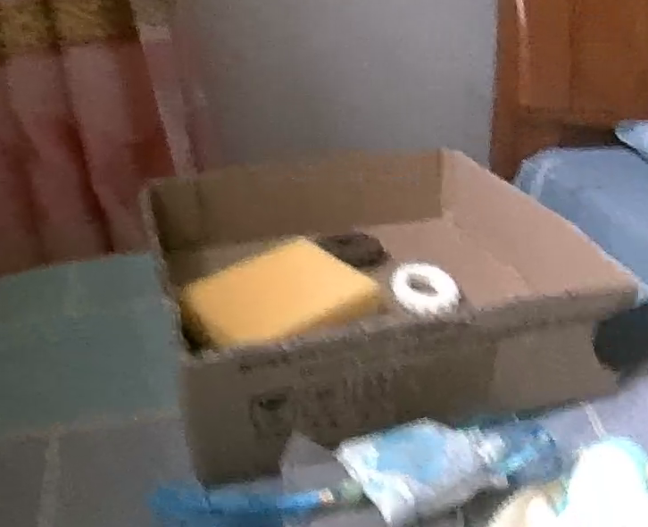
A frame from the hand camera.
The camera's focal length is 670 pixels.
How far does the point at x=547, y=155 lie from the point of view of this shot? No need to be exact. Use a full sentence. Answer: The photo places the point at x=547, y=155 at a depth of 47 in.
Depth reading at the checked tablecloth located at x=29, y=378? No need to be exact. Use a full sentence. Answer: Seen from the camera, the checked tablecloth located at x=29, y=378 lies at a depth of 15 in.
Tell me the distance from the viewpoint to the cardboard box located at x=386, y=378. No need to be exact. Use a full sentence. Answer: Looking through the camera, the cardboard box located at x=386, y=378 is about 12 in away.
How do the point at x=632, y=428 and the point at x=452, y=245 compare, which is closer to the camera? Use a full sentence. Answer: For the point at x=632, y=428 versus the point at x=452, y=245, closer to the camera is the point at x=632, y=428.
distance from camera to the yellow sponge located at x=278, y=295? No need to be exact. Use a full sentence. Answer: The z-distance from the camera to the yellow sponge located at x=278, y=295 is 15 in.
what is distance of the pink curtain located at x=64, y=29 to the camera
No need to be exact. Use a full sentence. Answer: The photo places the pink curtain located at x=64, y=29 at a depth of 27 in.
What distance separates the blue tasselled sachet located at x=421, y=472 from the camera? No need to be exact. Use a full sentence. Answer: The distance between the lens and the blue tasselled sachet located at x=421, y=472 is 10 in.
